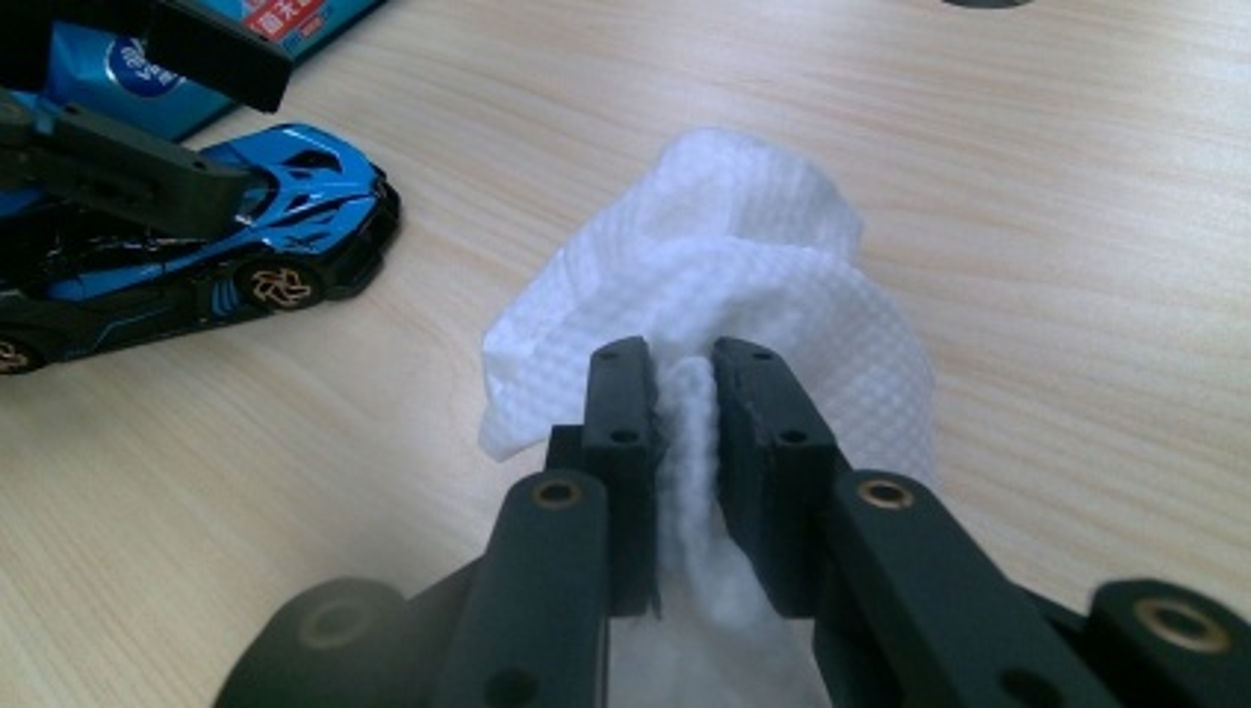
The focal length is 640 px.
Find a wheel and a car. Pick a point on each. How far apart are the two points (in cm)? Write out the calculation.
Wheel: at (278, 287), depth ≈ 19.3 cm
Car: at (110, 284), depth ≈ 18.4 cm
Difference across the image ≈ 4.4 cm
Depth difference = 19.3 − 18.4 = 0.9 cm
Total distance = √(difference across the image² + depth difference²) = √(4.4² + 0.9²) = 4.5 cm
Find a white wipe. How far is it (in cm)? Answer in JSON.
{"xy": [709, 258], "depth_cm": 12.0}
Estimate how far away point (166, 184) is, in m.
0.153
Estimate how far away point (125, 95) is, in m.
0.249
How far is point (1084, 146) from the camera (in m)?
0.198
